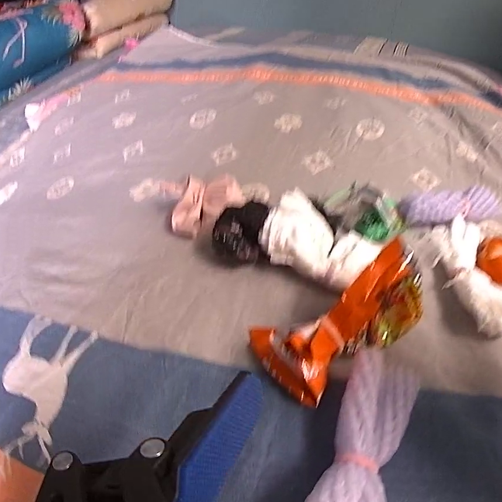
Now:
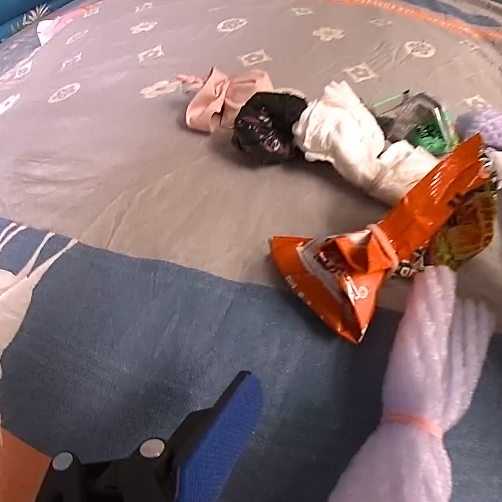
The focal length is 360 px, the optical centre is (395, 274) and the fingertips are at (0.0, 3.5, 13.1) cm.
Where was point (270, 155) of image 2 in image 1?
[243, 260]
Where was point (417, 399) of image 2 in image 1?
[357, 443]
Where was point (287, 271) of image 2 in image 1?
[263, 355]
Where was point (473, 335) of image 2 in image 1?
[401, 394]
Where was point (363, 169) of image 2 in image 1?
[317, 266]
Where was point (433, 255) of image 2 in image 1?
[374, 333]
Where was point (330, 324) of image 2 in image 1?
[296, 394]
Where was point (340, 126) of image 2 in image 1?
[295, 231]
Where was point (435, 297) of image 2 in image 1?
[367, 370]
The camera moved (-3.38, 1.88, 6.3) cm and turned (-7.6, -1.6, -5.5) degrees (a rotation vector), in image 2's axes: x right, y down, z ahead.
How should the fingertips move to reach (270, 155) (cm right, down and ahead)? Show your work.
Match in image 1: (243, 260)
Lens distortion: too large to triangulate
Depth by eye ≈ 23.4 cm
Right of the camera ≈ -8.8 cm
Down from the camera ≈ -8.4 cm
Offset = (right, down, depth) - fingertips = (-8.8, -8.4, 23.4) - (0.0, 3.5, 13.1) = (-8.8, -11.9, 10.3) cm
Between the fingers? no
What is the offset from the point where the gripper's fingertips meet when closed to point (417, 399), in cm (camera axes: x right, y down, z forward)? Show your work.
Match in image 1: (357, 443)
Lens distortion: too large to triangulate
Depth by eye ≈ 13.8 cm
Right of the camera ≈ 0.9 cm
Down from the camera ≈ 5.0 cm
Offset = (right, down, depth) - fingertips = (0.9, 5.0, 13.8) - (0.0, 3.5, 13.1) = (0.9, 1.5, 0.7) cm
Between the fingers? maybe
